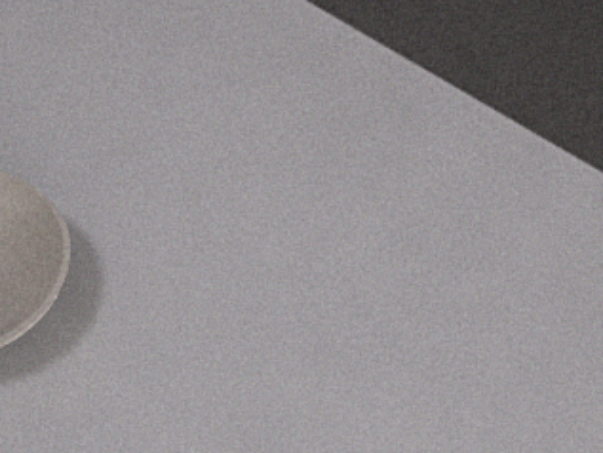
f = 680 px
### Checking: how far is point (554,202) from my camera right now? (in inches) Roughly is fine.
Roughly 17 in from the viewpoint.

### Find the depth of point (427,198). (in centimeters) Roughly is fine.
42 cm, roughly.

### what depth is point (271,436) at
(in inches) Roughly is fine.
It's about 12 in away.

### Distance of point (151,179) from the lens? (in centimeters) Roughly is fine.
39 cm, roughly.

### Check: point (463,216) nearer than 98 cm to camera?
Yes.

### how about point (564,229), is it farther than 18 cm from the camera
Yes.

